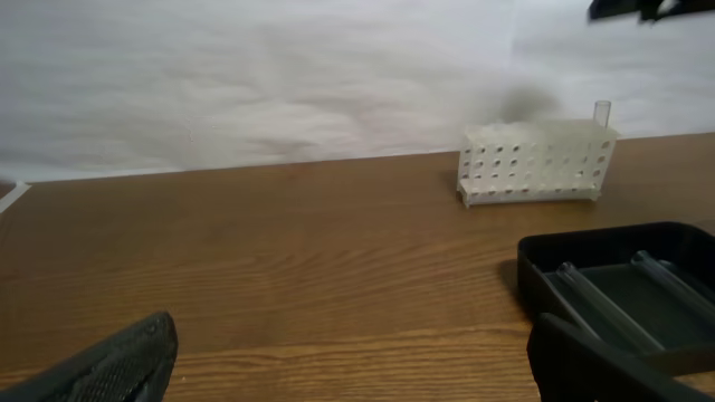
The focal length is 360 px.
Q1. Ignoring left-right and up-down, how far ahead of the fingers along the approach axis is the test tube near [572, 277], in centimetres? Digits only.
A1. 21.8

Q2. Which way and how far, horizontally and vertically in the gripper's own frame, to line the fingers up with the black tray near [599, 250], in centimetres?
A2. 23.8 to the right, 12.5 down

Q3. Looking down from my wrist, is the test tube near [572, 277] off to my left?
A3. no

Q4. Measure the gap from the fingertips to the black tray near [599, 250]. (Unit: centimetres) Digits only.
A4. 35.4

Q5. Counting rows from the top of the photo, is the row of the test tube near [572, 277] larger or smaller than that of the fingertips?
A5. smaller

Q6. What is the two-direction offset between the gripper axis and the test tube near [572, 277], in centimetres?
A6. 21.1 to the right, 14.8 down

